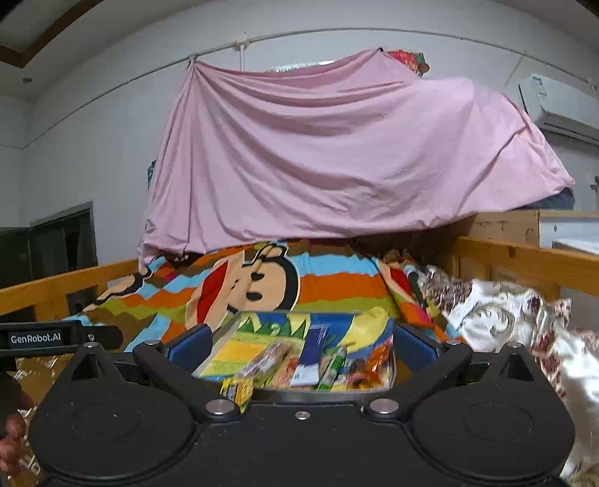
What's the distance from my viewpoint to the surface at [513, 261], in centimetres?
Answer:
Around 45.6 centimetres
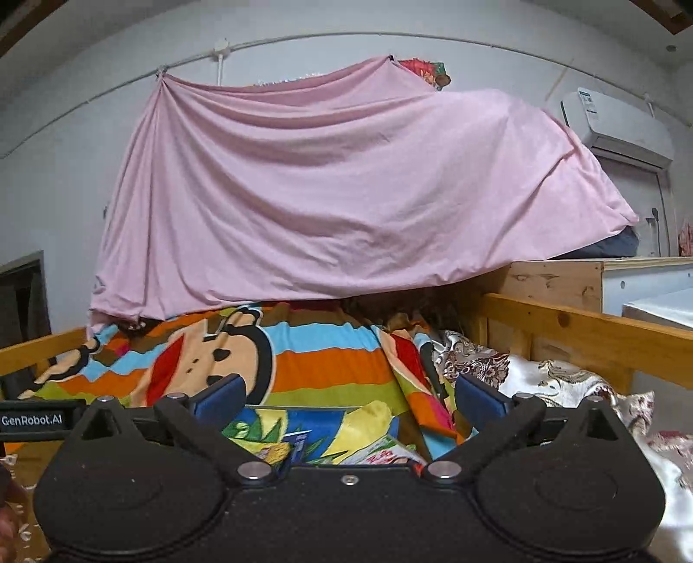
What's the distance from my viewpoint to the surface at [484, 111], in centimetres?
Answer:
Around 64.2 centimetres
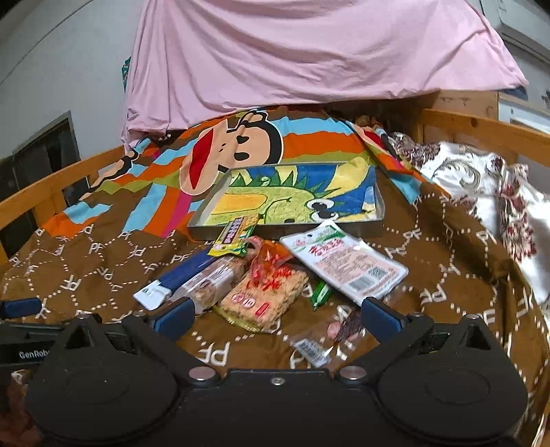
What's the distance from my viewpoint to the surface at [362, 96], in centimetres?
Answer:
Around 69.6 centimetres
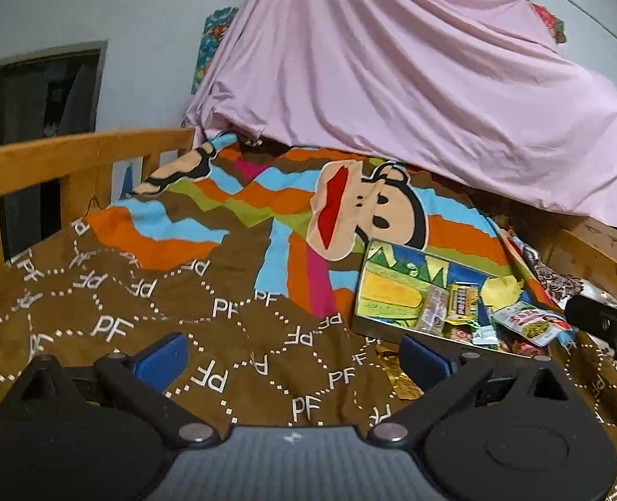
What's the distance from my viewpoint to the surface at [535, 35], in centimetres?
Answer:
Around 86.3 centimetres
